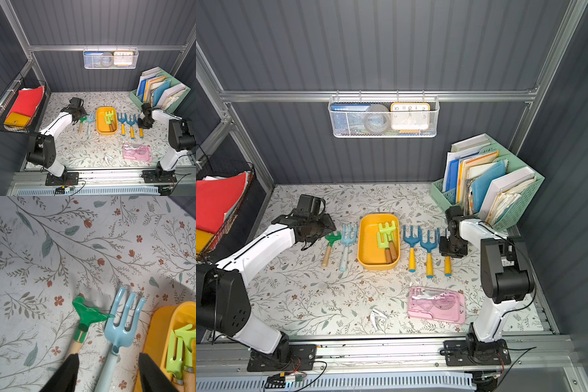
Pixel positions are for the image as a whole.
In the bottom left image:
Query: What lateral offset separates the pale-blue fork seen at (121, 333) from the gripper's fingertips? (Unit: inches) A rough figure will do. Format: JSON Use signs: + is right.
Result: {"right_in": 1}
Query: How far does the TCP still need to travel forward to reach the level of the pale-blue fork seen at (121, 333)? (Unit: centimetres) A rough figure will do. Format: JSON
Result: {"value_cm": 10}
